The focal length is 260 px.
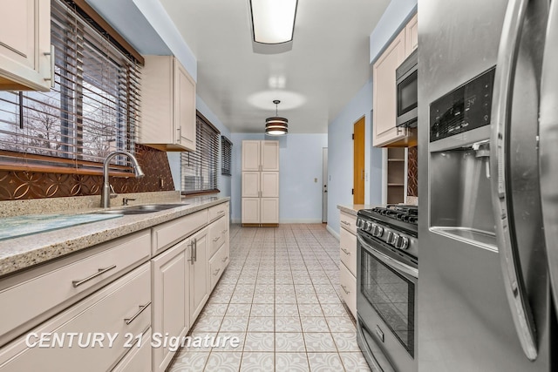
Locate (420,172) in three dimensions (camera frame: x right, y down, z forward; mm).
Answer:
(484, -48, 899)

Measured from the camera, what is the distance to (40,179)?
54.7 inches

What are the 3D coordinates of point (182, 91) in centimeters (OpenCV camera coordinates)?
(-94, -92, 258)

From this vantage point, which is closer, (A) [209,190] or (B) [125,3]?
(B) [125,3]

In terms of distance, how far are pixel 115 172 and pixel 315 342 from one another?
194cm

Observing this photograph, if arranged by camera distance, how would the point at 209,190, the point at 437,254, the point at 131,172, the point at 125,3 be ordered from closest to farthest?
the point at 437,254, the point at 125,3, the point at 131,172, the point at 209,190

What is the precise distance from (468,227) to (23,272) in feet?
3.80

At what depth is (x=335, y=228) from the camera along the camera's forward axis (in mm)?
5203

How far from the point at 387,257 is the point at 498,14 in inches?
39.7

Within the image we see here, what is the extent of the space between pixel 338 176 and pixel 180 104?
348cm

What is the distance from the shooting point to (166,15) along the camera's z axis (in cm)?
222

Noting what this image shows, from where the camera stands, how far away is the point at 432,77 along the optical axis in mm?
828

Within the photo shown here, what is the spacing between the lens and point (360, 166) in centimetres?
412

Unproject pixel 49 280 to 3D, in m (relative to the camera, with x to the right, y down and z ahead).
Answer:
(-0.59, 0.24, 0.67)

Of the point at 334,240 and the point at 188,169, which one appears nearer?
the point at 188,169

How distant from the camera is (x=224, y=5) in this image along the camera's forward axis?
2139 mm

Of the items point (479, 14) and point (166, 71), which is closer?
point (479, 14)

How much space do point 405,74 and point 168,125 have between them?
1.95 metres

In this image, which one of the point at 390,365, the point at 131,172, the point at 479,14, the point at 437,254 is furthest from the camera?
the point at 131,172

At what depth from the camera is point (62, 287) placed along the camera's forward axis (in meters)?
0.71

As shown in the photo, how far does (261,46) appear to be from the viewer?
273cm

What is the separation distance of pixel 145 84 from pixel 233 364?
237 cm

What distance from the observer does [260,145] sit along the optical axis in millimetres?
6480
